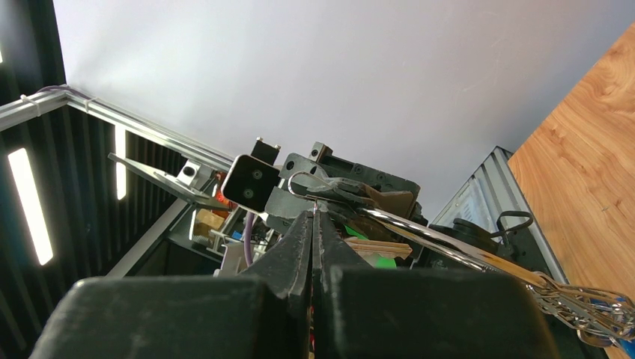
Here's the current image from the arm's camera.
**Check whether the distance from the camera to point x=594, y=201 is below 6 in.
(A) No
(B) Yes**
A

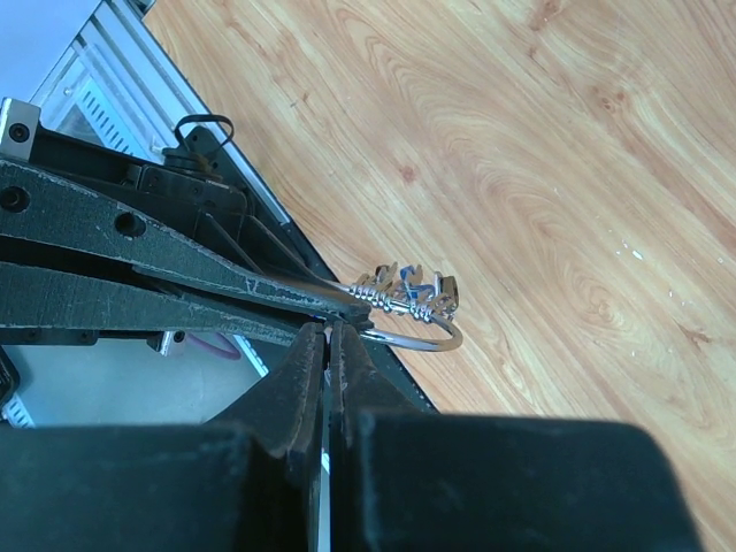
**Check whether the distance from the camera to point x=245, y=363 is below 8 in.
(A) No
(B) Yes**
A

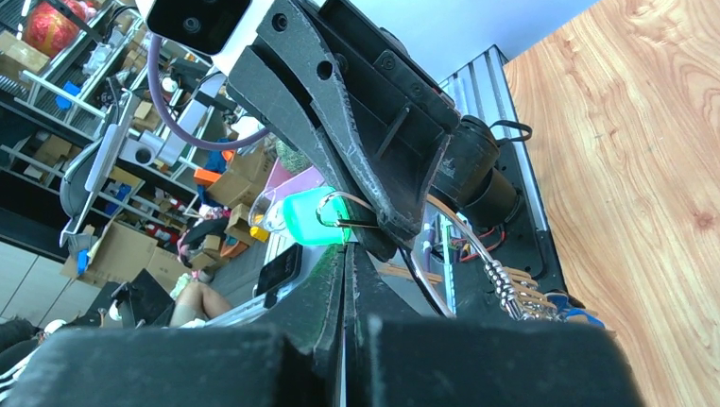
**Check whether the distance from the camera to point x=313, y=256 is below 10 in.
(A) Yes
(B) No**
B

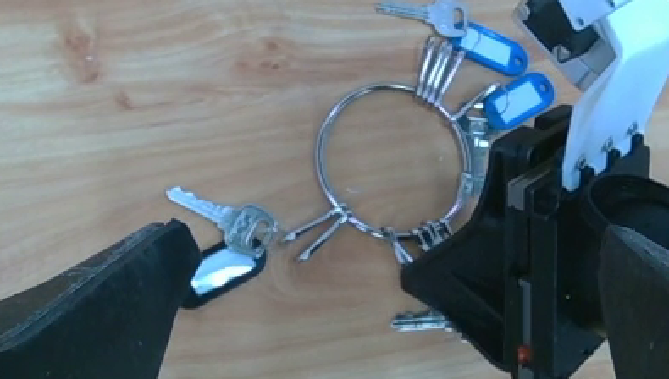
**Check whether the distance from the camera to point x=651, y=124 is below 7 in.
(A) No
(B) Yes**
A

